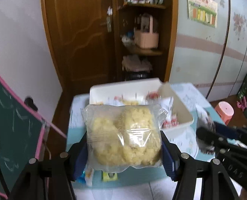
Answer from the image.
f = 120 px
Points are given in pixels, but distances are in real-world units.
Q: How far from the spot at pixel (x=52, y=62) is the spot at pixel (x=96, y=11)?
A: 34.0 inches.
Q: Estimate the camera's range to the spot at pixel (x=96, y=11).
A: 40.1 inches.
Q: The spot at pixel (x=52, y=62) is how far from the camera?
A: 50.5 inches.
Q: From where the camera sits, does the spot at pixel (x=121, y=69) lie nearer than the spot at pixel (x=121, y=127)?
A: No.
Q: Judging from the image, how far is the spot at pixel (x=121, y=69) from the spot at pixel (x=121, y=127)?
A: 59.8 inches.
